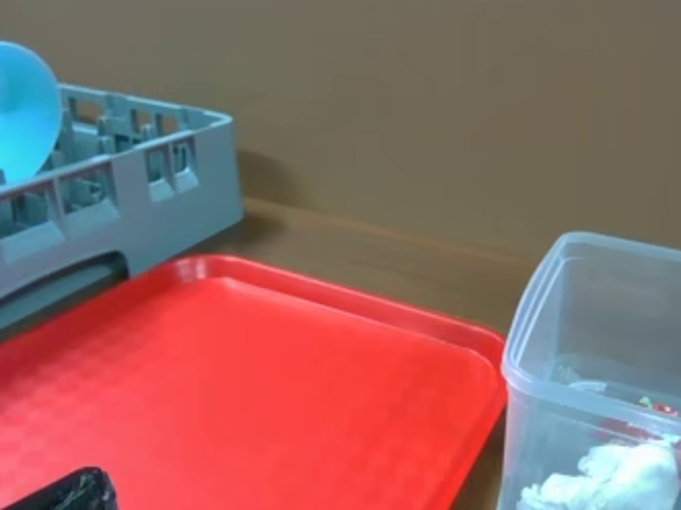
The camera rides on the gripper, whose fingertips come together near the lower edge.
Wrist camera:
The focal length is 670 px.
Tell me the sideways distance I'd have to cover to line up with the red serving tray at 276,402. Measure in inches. left 3.9 inches
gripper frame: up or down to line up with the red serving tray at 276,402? down
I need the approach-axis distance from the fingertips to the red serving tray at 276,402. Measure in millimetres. 256 millimetres
